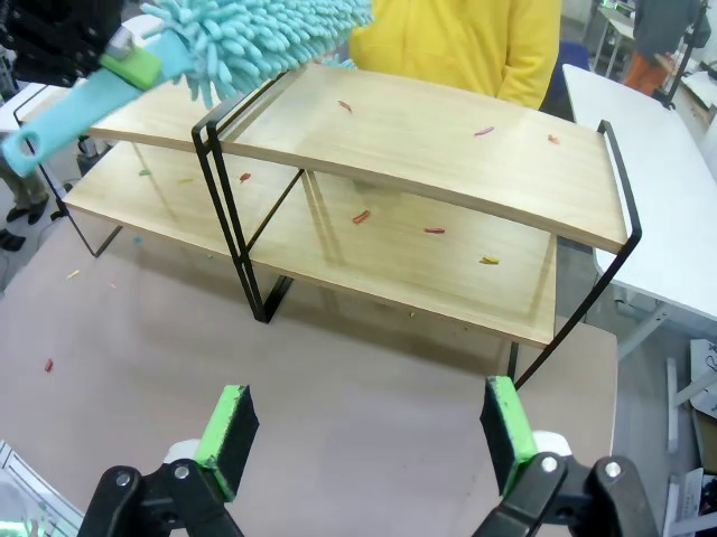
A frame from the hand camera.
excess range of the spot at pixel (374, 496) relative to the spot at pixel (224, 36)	24.8 centimetres
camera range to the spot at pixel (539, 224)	31.9 centimetres
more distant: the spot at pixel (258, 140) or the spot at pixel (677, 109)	the spot at pixel (677, 109)
